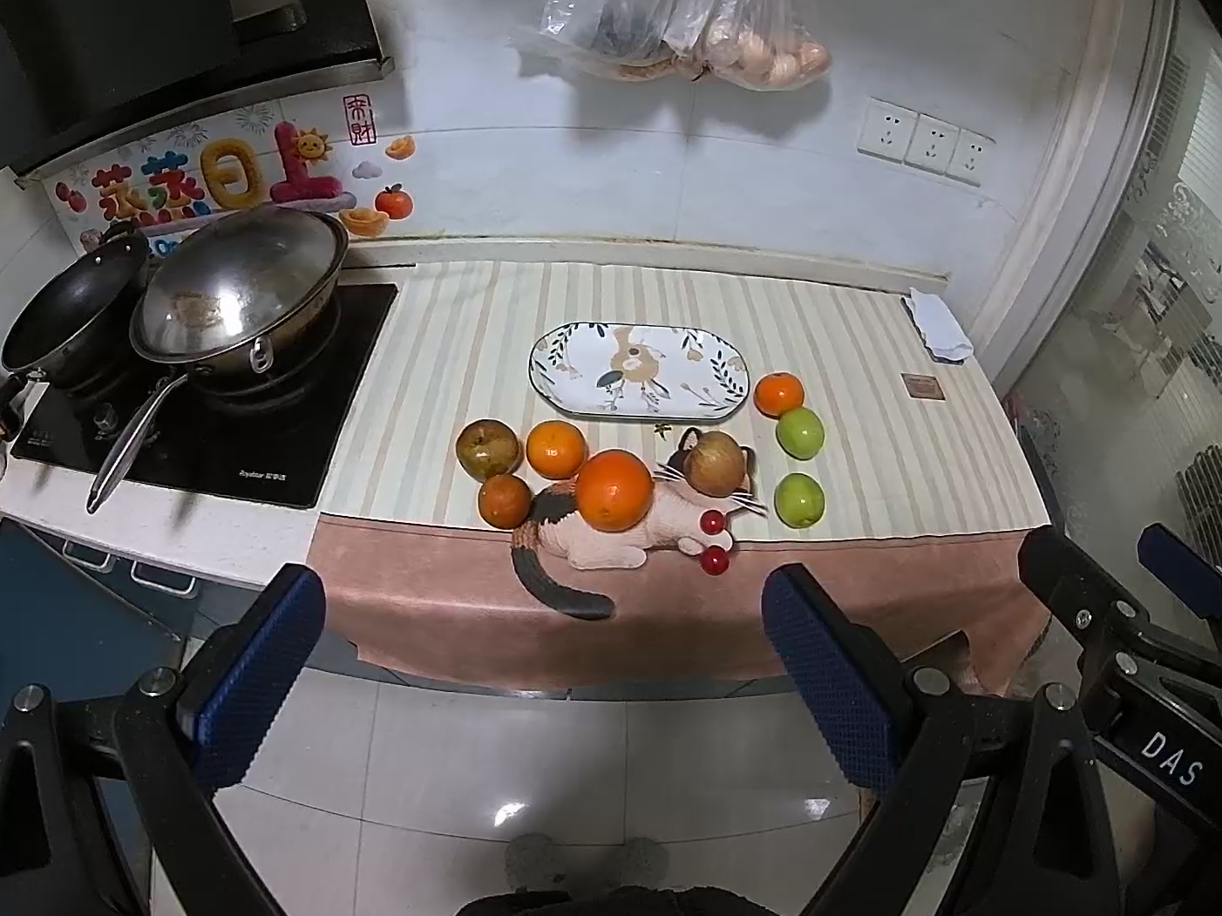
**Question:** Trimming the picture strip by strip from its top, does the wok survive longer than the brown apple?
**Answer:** no

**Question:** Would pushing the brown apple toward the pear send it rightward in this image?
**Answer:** yes

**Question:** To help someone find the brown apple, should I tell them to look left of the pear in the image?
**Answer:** yes

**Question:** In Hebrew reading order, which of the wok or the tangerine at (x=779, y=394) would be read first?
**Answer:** the tangerine

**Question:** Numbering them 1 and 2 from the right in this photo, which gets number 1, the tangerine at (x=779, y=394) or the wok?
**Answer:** the tangerine

